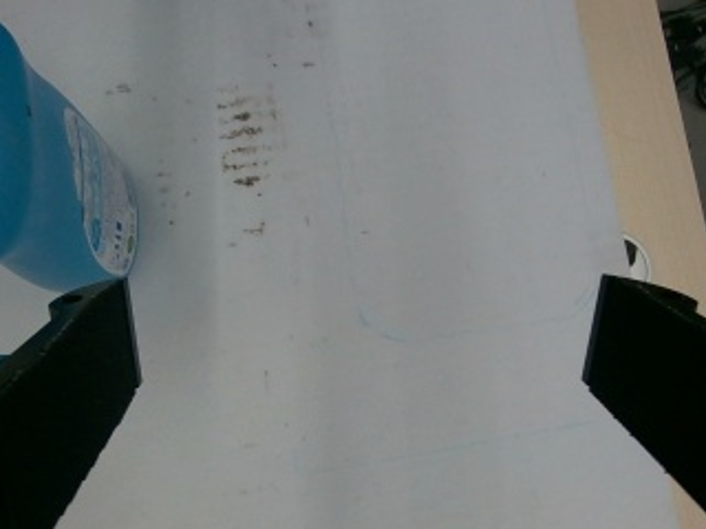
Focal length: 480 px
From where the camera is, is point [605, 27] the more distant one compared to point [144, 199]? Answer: yes
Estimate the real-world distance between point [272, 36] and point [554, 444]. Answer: approx. 341 millimetres
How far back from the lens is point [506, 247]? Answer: approx. 350 millimetres
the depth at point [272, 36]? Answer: approx. 332 millimetres
